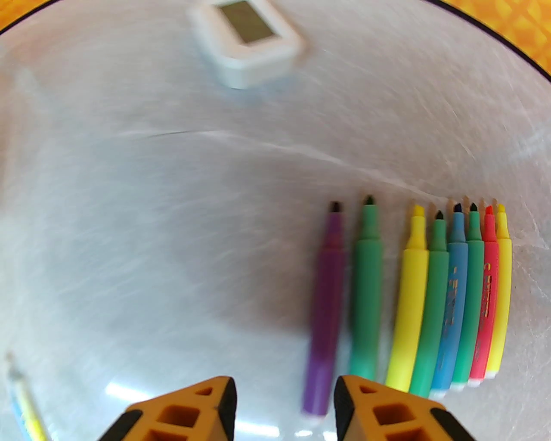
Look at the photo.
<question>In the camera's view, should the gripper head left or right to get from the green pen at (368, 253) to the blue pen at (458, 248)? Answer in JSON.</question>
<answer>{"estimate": "right"}</answer>
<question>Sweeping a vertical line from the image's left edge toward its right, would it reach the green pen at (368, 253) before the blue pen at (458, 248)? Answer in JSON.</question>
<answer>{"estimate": "yes"}</answer>
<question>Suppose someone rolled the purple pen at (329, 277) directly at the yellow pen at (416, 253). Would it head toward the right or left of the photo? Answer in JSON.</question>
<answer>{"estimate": "right"}</answer>
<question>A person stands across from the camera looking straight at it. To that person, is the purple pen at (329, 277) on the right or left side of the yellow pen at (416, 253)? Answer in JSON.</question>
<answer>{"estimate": "right"}</answer>
